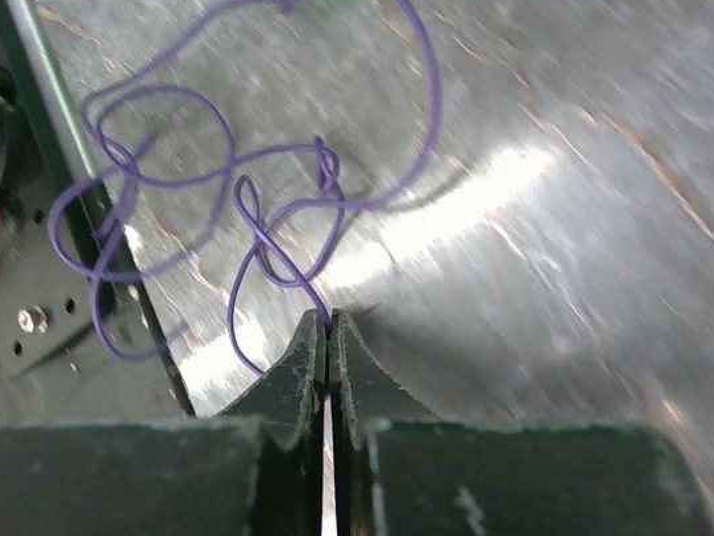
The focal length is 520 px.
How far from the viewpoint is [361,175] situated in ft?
0.49

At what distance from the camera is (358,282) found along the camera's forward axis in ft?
0.50

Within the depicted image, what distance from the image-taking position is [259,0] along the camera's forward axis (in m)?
0.16

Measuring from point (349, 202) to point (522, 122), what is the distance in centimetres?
5.1

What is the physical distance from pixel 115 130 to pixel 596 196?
0.555ft

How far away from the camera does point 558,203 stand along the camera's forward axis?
127mm

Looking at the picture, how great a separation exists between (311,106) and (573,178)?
0.08 metres

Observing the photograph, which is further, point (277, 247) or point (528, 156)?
point (277, 247)

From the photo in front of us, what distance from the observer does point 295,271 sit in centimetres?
15.9

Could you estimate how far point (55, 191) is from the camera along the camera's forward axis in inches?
7.81

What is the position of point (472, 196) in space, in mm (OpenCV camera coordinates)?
(30, -19, 137)

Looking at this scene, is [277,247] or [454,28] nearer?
[454,28]

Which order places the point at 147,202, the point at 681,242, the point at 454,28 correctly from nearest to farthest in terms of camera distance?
the point at 681,242 → the point at 454,28 → the point at 147,202

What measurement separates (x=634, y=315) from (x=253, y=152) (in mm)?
117

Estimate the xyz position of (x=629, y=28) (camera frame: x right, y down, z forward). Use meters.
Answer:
(0.062, -0.055, 0.120)

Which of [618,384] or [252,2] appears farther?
[252,2]

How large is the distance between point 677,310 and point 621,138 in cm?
4.1

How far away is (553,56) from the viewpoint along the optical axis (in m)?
0.13

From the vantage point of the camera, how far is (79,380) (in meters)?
0.20

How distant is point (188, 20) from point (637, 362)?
0.17 meters

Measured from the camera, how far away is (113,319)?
196mm

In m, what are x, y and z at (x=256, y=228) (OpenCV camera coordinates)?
(-0.032, -0.012, 0.164)

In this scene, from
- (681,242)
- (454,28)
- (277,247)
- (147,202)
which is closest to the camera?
(681,242)
